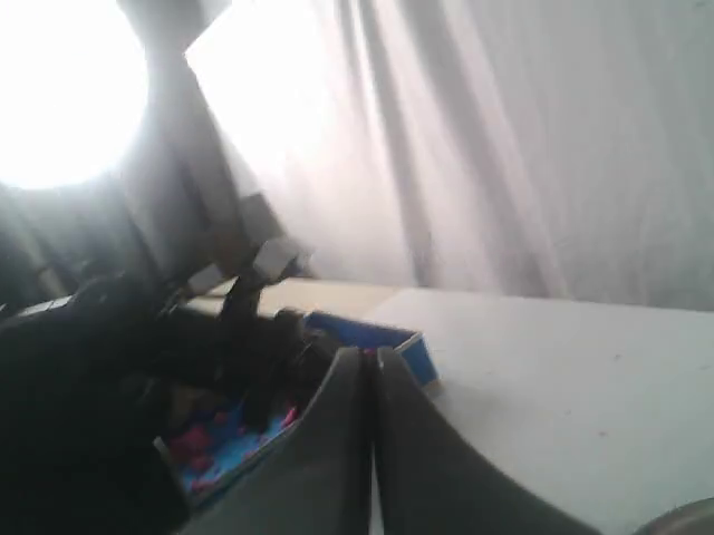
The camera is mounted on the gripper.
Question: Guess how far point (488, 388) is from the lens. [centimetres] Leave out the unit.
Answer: 84.9

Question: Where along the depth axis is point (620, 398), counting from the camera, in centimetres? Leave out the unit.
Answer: 71.5

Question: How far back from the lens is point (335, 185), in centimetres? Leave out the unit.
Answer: 148.3

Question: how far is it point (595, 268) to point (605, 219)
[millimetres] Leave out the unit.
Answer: 96

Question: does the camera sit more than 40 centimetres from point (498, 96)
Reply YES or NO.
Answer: YES

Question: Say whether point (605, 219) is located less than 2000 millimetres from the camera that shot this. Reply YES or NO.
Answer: YES

